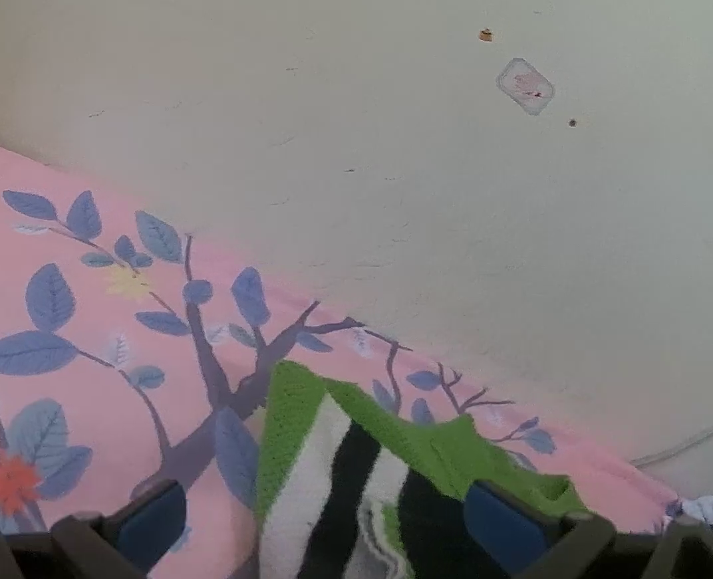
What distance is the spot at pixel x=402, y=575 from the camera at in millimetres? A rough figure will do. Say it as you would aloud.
one hundred sixty-nine millimetres
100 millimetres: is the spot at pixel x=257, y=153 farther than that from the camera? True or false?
true
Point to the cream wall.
x=386, y=114
